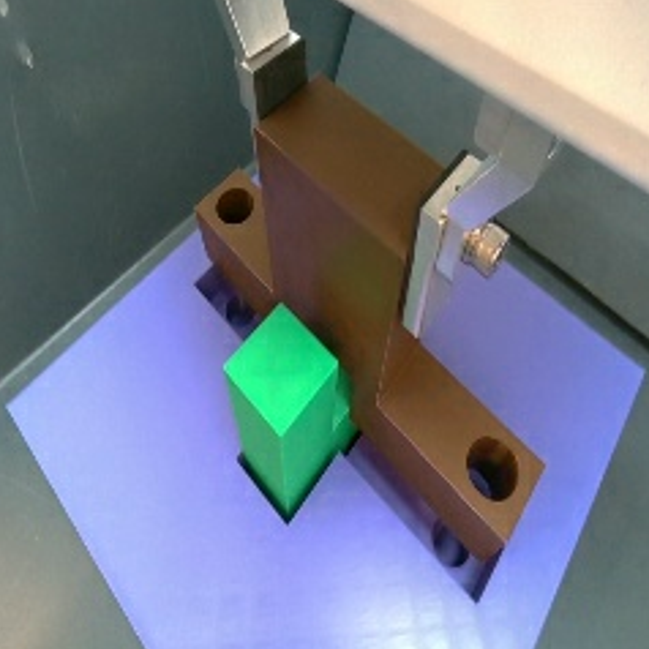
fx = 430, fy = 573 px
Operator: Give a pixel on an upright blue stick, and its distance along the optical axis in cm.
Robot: Not in the image.
Operator: Depth to pixel <451, 404>, please.
Robot: 17.6 cm.
Operator: Find the green block and give the pixel.
Robot: <284, 399>
Operator: What depth does the camera see pixel <383, 4> at?
Robot: 7.9 cm.
